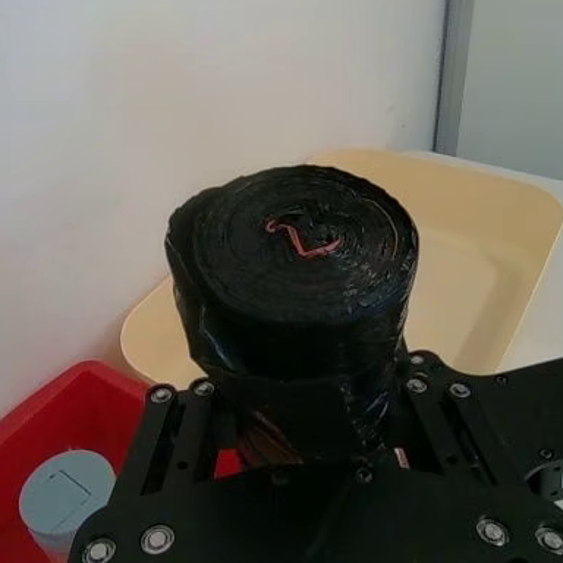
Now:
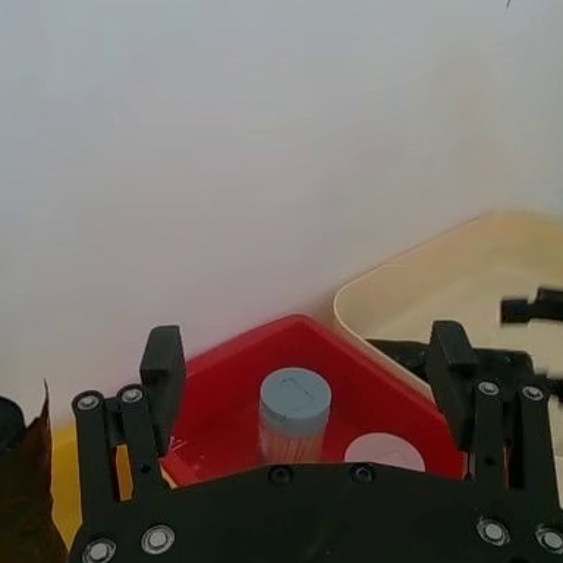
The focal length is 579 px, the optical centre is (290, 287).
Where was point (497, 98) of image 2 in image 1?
[272, 27]
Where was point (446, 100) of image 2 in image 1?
[200, 45]
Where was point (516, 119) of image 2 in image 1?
[305, 45]
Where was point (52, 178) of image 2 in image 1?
out of view
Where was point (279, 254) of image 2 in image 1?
[19, 302]
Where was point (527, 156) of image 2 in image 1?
[333, 83]
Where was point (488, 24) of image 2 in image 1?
out of view
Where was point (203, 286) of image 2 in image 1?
out of view
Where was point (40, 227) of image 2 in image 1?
out of view
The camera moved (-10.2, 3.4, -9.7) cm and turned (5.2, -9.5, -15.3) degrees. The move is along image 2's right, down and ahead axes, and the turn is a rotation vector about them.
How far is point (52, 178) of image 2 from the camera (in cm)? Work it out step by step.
Same point in image 1: out of view, so can't triangulate
Depth by eye ≈ 31.9 cm
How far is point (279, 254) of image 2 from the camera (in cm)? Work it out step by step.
Same point in image 1: (19, 302)
Lens distortion: small
With the camera's turn undone = (19, 302) rotated by (-5.2, 9.5, 15.3) degrees = (126, 296)
Disparity in x = 126 − 279 = -153 px
Pixels from centre = 126 − 290 = -164 px
Depth = (focal length × move right − pixels from centre × move ahead) ÷ disparity = (579 × (-10.2) − (-164) × (-9.7)) ÷ (-153) = (-5905.8 − 1590.8) ÷ (-153) = -7496.6 ÷ (-153) = 49.0 cm
